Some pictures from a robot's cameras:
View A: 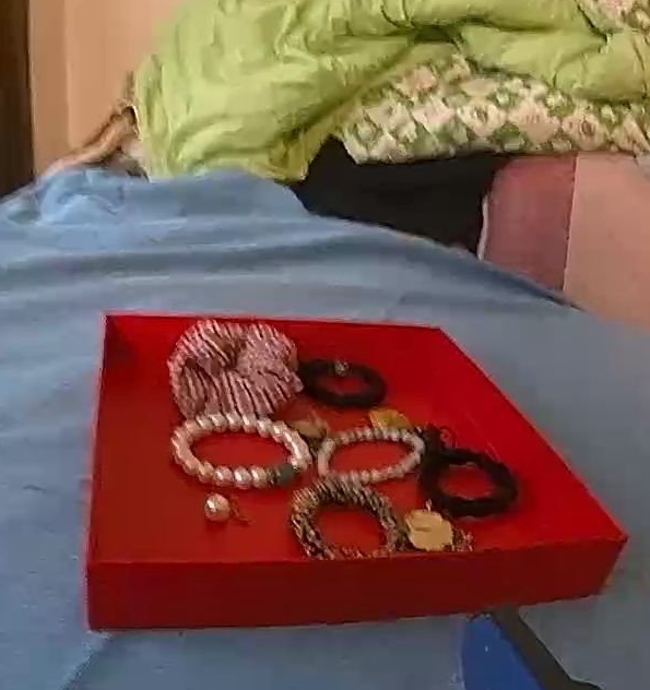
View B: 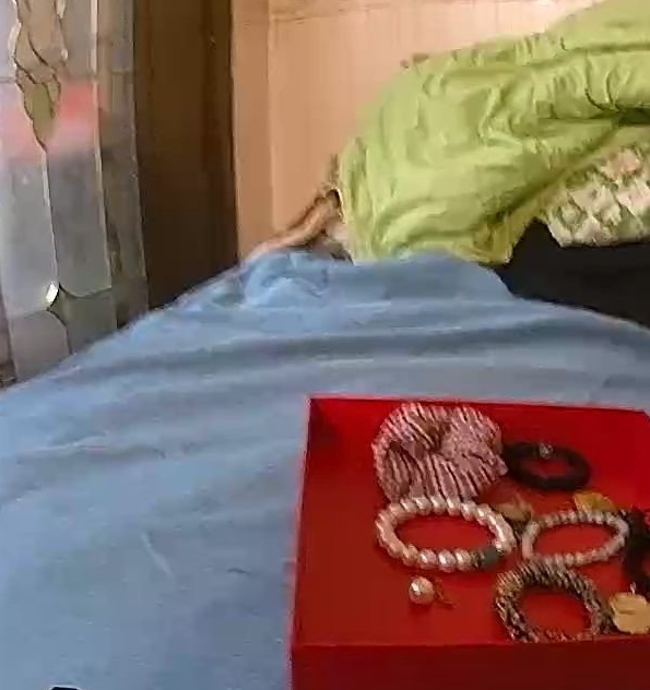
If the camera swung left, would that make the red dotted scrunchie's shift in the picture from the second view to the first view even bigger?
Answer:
No
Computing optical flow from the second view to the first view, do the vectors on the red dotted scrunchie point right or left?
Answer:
Left
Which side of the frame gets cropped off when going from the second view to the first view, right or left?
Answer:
Left
